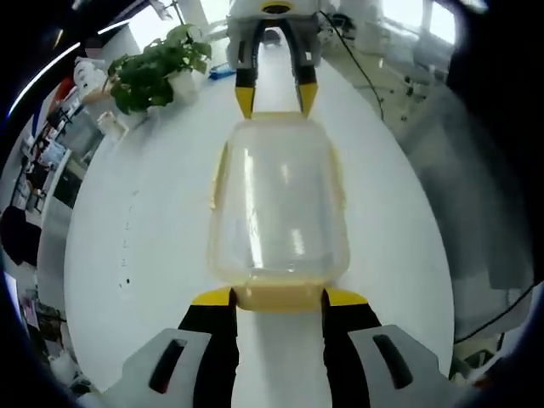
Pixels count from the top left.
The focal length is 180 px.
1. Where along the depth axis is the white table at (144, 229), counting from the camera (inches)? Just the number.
11.6
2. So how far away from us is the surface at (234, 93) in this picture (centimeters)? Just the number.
44.9
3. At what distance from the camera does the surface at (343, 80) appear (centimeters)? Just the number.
42.2
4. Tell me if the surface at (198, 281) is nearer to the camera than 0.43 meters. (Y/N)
Y.
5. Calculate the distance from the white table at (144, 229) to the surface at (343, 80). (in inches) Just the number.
25.5
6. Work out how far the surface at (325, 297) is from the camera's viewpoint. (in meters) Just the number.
0.094
